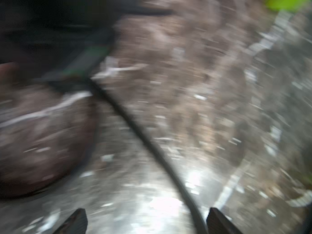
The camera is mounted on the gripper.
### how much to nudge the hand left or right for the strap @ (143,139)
3 mm to the left

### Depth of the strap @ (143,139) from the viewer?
About 196 mm

